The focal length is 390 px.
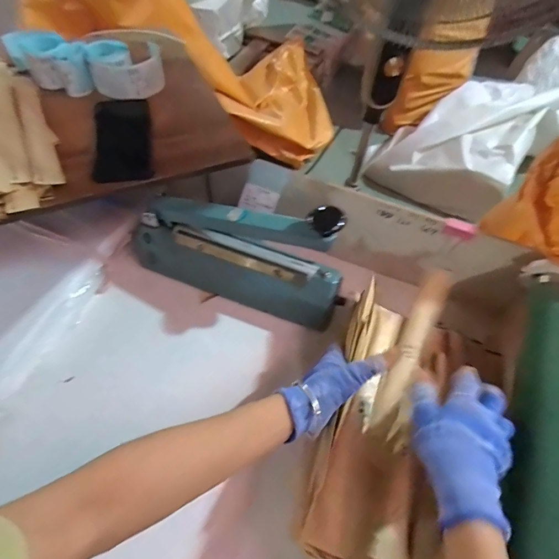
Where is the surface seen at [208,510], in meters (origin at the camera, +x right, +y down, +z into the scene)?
(-0.081, 0.262, 0.443)

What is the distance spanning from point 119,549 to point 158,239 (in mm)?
379

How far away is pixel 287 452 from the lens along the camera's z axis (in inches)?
18.30

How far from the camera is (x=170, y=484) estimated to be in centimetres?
32.2

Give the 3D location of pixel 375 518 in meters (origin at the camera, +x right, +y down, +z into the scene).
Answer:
(0.089, 0.222, 0.362)

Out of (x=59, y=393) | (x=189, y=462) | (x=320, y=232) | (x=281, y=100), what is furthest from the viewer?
(x=281, y=100)

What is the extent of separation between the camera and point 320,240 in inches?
18.55

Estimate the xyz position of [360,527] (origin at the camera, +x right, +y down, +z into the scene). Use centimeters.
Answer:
(7.5, 22.8, 35.9)

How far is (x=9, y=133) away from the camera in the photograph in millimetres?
505

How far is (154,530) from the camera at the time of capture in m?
0.43

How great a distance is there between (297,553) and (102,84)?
691mm

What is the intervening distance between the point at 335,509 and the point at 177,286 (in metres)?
0.38

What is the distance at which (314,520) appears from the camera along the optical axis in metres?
0.37

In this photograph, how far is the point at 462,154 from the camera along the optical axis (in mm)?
1380

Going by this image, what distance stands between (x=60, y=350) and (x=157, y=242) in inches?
7.74

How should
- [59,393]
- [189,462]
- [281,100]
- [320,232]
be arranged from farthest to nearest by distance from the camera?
1. [281,100]
2. [59,393]
3. [320,232]
4. [189,462]

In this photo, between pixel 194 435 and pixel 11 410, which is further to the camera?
pixel 11 410

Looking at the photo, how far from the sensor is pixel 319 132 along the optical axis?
1479mm

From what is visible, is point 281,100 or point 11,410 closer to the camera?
point 11,410

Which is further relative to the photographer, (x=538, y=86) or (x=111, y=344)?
(x=538, y=86)

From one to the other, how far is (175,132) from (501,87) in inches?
57.72

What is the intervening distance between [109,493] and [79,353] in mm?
287

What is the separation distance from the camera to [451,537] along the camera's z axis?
27.3 cm
